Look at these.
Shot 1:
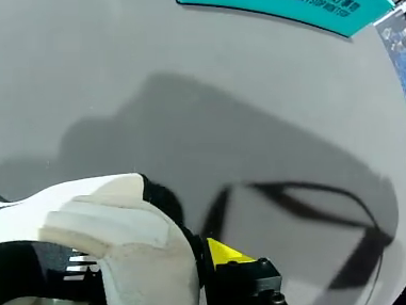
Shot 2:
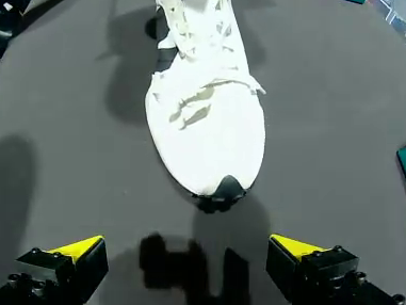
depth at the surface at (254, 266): 185 millimetres
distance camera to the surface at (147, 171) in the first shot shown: 192 millimetres
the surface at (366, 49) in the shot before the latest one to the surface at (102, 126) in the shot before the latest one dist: 551 millimetres
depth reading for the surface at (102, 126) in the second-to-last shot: 186 millimetres
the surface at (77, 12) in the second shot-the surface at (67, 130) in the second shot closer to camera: The surface at (67, 130) in the second shot
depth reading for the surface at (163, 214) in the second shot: 202 millimetres
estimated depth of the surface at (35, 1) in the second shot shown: 383 millimetres
